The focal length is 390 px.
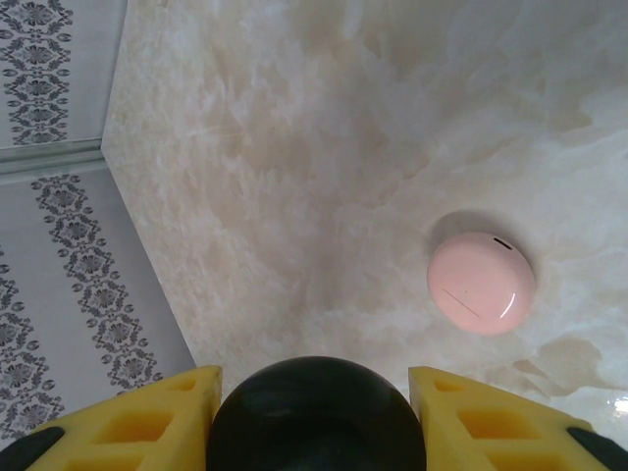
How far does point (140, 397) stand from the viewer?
0.074 metres

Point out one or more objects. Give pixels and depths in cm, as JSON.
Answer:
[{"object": "shut pink case", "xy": [481, 281], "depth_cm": 17.3}, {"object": "round black charging case", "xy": [314, 425], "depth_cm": 7.4}]

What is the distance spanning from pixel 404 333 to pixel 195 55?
0.282 meters

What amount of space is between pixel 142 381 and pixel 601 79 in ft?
2.153

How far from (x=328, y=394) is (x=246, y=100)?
0.857 ft

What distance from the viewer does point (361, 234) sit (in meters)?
0.246

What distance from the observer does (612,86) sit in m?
0.134

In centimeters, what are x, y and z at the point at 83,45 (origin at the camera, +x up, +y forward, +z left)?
(23.7, 46.6, 28.2)

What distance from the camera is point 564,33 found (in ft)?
0.459

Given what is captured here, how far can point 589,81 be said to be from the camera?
0.139 metres

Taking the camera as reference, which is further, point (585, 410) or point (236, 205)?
point (236, 205)

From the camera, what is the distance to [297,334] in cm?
33.8

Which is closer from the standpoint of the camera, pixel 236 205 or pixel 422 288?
pixel 422 288

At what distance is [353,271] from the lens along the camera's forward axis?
0.261 m

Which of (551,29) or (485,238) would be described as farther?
(485,238)

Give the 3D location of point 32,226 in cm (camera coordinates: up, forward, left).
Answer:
(2.1, 59.2, 43.6)

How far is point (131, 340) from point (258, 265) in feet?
1.239

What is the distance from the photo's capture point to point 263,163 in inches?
11.84
